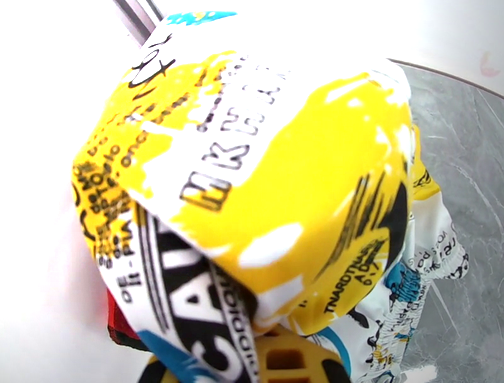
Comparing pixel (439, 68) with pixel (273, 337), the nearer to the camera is pixel (273, 337).
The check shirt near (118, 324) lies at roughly 0.194 m from the camera.
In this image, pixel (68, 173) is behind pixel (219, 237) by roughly 0.112 m.
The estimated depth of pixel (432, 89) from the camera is 0.222 m.
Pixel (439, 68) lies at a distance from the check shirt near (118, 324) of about 0.442 m.
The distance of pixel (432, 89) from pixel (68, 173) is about 0.363 m.
